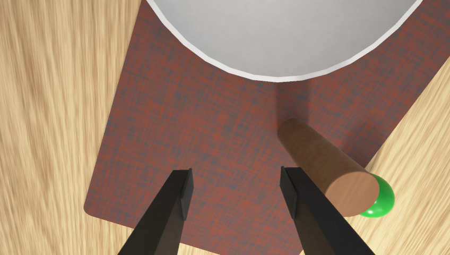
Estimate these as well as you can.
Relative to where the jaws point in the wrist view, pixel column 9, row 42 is 5.6 centimeters up.
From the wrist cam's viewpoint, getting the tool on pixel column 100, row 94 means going up.
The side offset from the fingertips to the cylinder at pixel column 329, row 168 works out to 5.0 centimeters right.
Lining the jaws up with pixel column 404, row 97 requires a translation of 15.0 centimeters right and 1.2 centimeters up.
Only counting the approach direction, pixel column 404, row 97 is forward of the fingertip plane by 10.3 centimeters.
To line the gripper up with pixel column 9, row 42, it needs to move 17.0 centimeters left.
